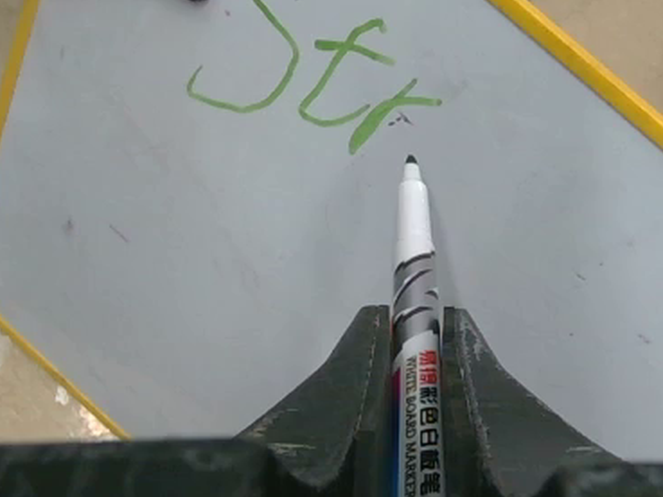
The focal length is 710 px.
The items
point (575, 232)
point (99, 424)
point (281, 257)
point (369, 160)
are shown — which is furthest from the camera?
point (99, 424)

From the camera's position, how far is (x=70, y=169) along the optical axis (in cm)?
29.3

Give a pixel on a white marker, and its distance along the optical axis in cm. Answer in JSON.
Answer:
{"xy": [412, 266], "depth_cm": 15.3}

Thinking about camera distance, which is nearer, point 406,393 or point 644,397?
point 406,393

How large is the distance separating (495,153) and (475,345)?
0.097m

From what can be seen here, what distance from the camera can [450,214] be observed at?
0.216 meters

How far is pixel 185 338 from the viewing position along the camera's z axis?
295mm

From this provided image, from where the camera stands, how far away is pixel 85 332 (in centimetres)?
32.9

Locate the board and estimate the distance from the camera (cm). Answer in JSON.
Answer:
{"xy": [609, 318], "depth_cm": 20.3}

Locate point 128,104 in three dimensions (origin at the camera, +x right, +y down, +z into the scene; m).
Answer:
(-0.072, -0.052, 0.265)

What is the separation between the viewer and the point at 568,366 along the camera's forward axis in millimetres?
214

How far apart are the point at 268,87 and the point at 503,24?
0.265ft

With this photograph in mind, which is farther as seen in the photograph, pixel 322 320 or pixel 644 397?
pixel 322 320

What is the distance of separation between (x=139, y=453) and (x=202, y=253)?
240 millimetres

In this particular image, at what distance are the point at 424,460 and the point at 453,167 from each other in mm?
120

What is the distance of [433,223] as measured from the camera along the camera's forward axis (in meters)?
0.220

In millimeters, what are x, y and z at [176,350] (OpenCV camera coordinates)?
(-62, 42, 301)

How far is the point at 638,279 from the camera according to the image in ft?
0.637

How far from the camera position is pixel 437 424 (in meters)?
0.114
